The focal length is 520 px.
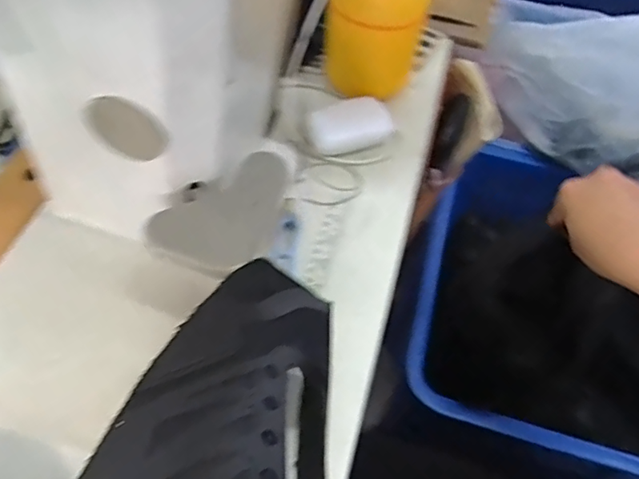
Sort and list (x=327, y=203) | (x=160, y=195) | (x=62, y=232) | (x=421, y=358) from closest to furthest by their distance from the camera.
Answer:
1. (x=160, y=195)
2. (x=62, y=232)
3. (x=327, y=203)
4. (x=421, y=358)

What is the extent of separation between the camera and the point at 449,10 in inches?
25.36

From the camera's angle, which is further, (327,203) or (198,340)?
(327,203)

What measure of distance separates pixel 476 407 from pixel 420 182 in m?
0.25

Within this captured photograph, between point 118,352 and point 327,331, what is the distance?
6.01 inches

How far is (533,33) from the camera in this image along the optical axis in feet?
2.20

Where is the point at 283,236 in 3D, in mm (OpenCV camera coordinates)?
(-30, -2, 442)

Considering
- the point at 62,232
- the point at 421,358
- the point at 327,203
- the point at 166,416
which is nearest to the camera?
the point at 166,416

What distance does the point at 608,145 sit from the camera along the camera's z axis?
66.2 centimetres

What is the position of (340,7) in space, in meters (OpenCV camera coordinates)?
(0.020, -0.213, 0.477)

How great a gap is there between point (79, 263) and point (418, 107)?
0.36m

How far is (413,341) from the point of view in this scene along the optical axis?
0.58 metres

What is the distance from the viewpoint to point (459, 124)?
0.58 metres

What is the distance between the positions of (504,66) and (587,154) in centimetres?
17.1

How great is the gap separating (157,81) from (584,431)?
63.4 cm

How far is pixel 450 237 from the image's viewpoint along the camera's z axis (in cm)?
65.8

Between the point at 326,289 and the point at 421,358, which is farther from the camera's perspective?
the point at 421,358

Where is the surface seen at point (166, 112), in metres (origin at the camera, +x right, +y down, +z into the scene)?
(-0.085, -0.071, 0.290)

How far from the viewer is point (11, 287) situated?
1.239 ft

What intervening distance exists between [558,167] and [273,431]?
0.63 metres

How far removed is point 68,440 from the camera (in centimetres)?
33.1

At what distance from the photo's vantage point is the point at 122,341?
1.227 feet
